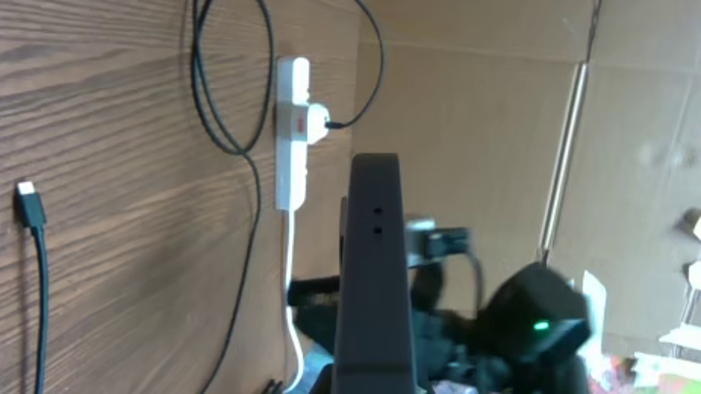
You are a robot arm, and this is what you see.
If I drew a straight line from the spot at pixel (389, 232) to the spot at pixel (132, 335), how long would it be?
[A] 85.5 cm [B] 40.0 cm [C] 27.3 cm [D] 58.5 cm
B
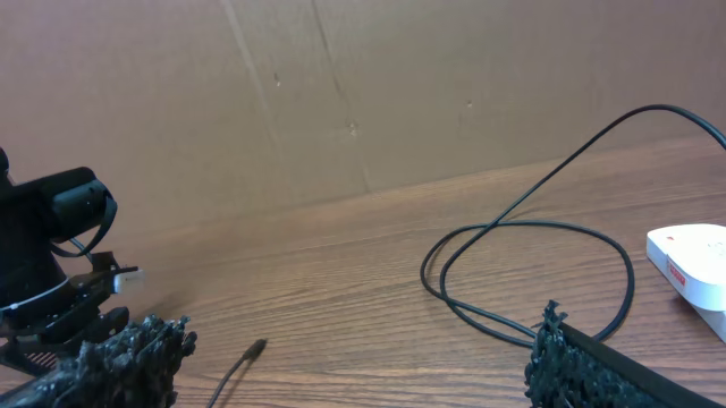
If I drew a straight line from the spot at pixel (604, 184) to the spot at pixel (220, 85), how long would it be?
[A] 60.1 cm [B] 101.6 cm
A
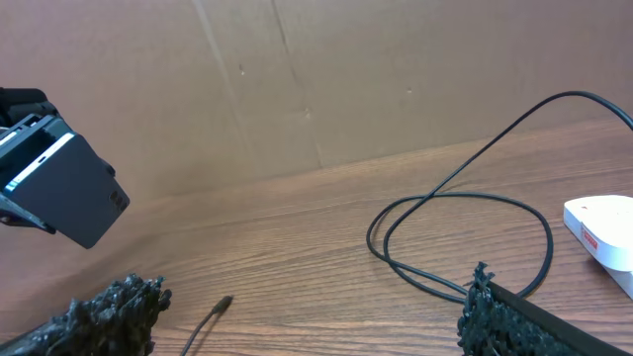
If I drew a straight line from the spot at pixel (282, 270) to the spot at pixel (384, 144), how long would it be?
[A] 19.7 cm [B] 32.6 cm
B
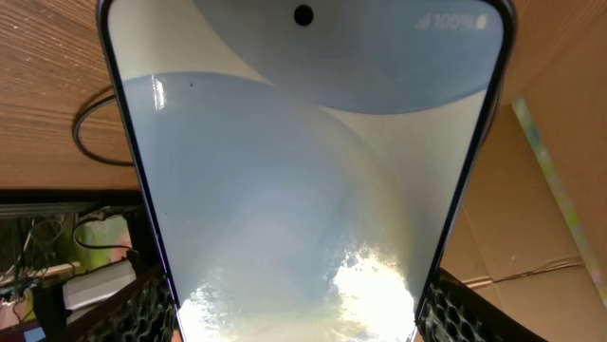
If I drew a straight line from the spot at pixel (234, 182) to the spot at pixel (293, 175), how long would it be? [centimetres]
1.4 cm
